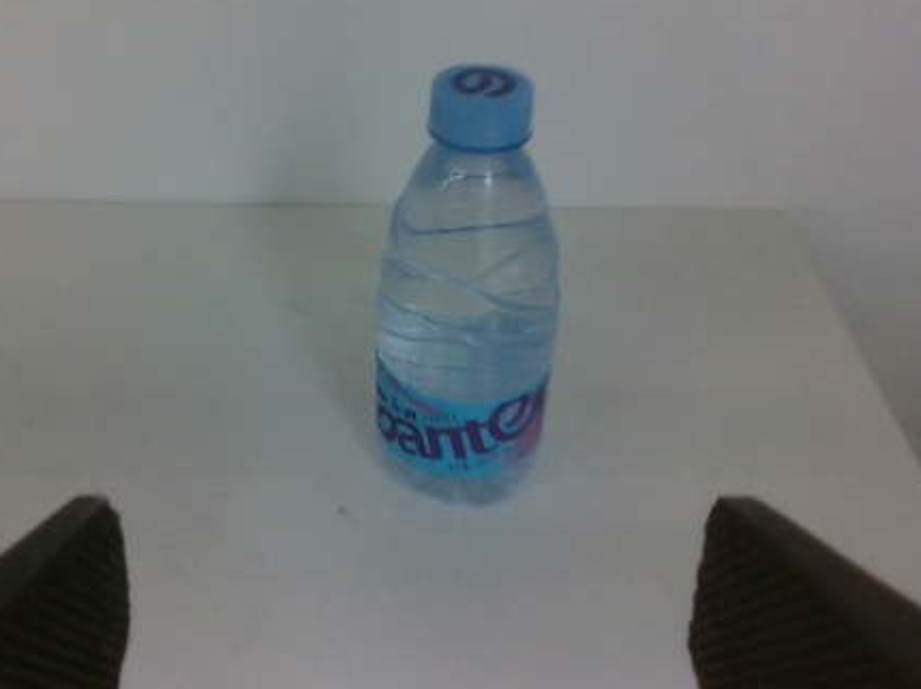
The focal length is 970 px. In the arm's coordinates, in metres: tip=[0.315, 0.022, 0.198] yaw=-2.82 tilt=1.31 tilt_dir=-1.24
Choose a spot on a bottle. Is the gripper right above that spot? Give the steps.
Bottle: pixel (472, 259)
Going straight down, the gripper lands: below the image
Gap right in the image ≈ 0.025 m
Gap up in the image ≈ 0.182 m
Image right, in the arm's axes = (cos(yaw), sin(yaw)) = (cos(-2.82), sin(-2.82)) = (-0.949, -0.316)
Image up, in the arm's axes = (-sin(yaw), cos(yaw)) = (0.316, -0.949)
Move = gap right * image right + gap up * image up = 0.025 * (-0.949, -0.316) + 0.182 * (0.316, -0.949) = (0.034, -0.181) m
New position = tip + move = (0.315, 0.022) + (0.034, -0.181) = (0.349, -0.159) m
Distance to move = sqrt(0.034^2 + (-0.181)^2) = 0.184 m
Lined up (within 0.02 m)? 0.184 >= 0.02, so no
